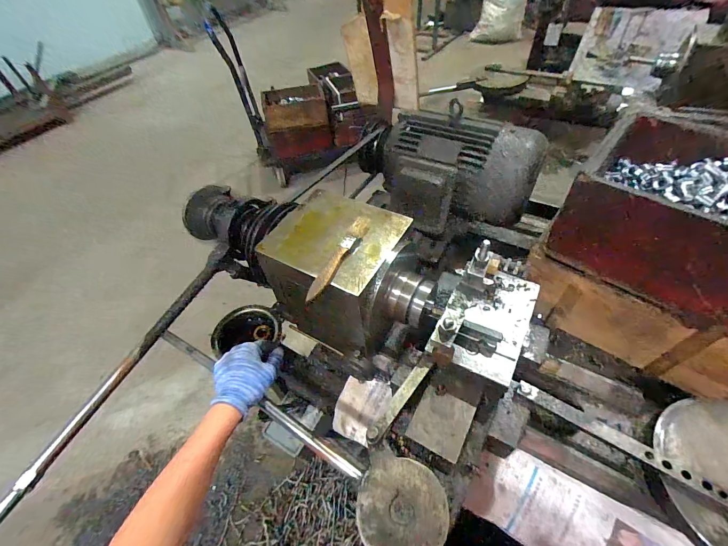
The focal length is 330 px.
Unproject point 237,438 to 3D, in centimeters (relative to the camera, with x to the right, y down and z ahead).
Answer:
(-49.7, 65.0, 129.9)

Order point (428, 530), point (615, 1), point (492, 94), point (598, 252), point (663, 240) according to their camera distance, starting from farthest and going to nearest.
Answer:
point (615, 1)
point (492, 94)
point (598, 252)
point (663, 240)
point (428, 530)

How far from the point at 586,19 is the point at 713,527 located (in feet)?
9.040

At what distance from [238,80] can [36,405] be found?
1.992m

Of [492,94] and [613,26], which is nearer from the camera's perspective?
[492,94]

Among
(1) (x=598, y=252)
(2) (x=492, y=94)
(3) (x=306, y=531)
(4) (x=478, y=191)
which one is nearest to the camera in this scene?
(1) (x=598, y=252)

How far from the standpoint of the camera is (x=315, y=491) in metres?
1.080

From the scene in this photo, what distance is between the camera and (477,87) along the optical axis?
1156 mm

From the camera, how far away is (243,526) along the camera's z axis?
42.44 inches

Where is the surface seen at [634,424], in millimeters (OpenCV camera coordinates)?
(371, 207, 454)

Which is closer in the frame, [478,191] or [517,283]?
[517,283]

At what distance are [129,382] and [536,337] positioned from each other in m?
1.352

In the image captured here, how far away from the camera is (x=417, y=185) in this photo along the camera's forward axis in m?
0.632

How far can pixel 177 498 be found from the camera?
35.2 cm

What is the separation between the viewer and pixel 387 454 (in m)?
0.399

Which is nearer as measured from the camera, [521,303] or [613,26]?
[521,303]

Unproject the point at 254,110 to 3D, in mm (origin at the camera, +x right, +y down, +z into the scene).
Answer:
(-739, -1099, 2231)

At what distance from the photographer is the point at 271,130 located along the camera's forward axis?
220.5cm

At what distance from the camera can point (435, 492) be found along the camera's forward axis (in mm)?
368

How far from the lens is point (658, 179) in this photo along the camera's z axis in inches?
20.54

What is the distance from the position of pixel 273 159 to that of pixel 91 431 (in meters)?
1.816

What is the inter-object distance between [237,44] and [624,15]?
2377mm

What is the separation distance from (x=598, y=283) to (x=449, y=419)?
1.147ft
